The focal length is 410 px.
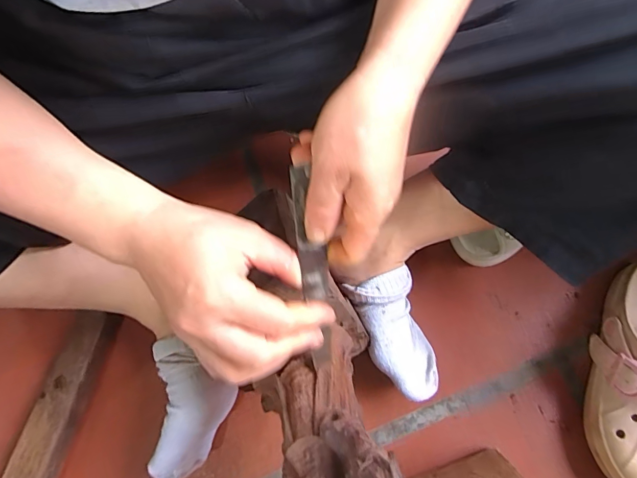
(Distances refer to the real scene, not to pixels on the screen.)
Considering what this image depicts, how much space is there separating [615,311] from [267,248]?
386 millimetres

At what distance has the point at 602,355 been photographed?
400 millimetres

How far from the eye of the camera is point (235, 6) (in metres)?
0.241

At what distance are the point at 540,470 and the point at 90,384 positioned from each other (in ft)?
1.631

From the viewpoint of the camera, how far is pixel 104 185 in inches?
10.54

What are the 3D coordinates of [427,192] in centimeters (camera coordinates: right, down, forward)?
(10.4, -4.4, 37.2)

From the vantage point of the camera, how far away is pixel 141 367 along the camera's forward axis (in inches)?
20.57

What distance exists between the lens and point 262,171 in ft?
1.871

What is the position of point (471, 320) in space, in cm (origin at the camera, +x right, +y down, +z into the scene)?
(18.5, 9.6, 47.1)

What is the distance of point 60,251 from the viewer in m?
0.416

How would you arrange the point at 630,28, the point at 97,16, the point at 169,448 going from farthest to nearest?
the point at 169,448 > the point at 97,16 > the point at 630,28

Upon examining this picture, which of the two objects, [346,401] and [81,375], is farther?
[81,375]

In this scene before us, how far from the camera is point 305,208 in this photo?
265 mm

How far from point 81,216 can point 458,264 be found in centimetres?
38.9

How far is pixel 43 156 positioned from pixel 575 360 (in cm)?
52.5

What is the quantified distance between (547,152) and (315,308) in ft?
0.703

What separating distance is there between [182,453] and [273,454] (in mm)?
104

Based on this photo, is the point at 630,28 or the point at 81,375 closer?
the point at 630,28

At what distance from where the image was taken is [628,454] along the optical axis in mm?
372

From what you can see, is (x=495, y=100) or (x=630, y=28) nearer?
(x=630, y=28)

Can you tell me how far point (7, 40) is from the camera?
1.058 ft

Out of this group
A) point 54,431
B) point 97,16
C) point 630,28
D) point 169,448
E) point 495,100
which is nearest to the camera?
point 630,28

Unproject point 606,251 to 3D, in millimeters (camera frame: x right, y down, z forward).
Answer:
(255, 11, 331)
